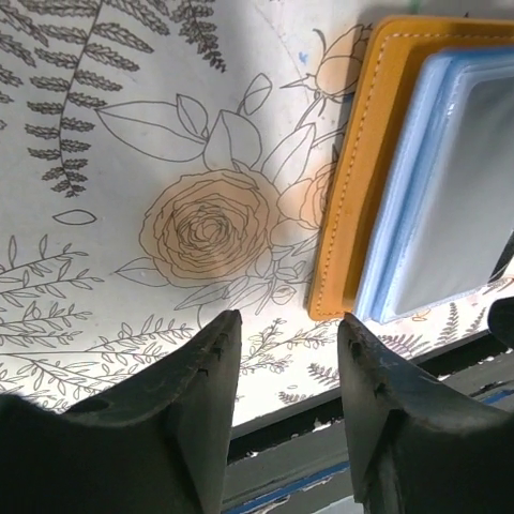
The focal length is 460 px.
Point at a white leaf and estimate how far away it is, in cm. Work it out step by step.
Pixel: (141, 122)
Edge pixels: (150, 102), (150, 155)
Size in pixels = 155 - 102 = 53 px
Real size: about 1.2 cm
Distance = focal length * real size / size in pixels = 460 * 1.2 / 53 = 10.4 cm
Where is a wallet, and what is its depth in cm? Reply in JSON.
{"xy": [409, 36], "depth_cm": 10.9}
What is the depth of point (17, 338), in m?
0.128
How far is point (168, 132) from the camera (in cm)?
10.7
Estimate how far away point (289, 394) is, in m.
0.209
